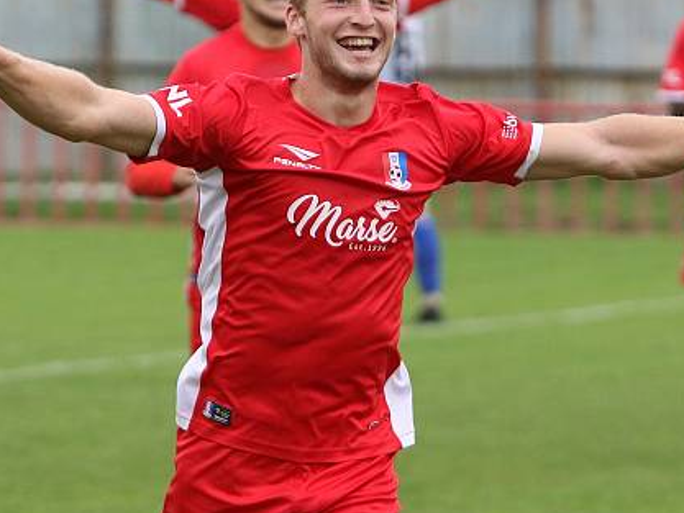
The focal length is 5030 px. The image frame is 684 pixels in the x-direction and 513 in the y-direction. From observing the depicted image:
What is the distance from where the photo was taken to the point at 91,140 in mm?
10879

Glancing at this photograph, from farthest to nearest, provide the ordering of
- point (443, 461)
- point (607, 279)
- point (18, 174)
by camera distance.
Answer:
point (18, 174) > point (607, 279) > point (443, 461)

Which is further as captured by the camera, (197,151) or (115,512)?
(115,512)

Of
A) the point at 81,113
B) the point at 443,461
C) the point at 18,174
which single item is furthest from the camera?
the point at 18,174

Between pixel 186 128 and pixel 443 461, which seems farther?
pixel 443 461

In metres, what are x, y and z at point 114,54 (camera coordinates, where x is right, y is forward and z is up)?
(-2.55, 56.22, 2.25)

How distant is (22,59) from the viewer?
1053 cm

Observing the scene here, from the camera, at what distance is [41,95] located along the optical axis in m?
10.6

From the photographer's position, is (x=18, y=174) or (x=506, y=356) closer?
(x=506, y=356)

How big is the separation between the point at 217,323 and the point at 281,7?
590 centimetres

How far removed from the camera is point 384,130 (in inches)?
462

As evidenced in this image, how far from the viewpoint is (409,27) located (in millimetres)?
31889

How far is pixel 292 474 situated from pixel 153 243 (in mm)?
32183

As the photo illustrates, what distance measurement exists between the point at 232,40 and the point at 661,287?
64.7ft

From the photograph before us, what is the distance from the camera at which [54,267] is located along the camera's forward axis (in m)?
39.6

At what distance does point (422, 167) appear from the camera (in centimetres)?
1178

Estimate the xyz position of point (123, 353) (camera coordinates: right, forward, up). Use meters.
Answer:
(-1.27, 29.39, -0.56)

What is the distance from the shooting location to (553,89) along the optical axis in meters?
58.6

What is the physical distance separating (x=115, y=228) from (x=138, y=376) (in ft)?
64.4

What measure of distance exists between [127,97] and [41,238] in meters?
33.6

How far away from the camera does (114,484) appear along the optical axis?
20.4 m

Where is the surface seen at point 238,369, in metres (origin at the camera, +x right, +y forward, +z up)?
(-0.25, 11.99, -0.27)

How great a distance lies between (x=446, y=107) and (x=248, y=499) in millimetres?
1076
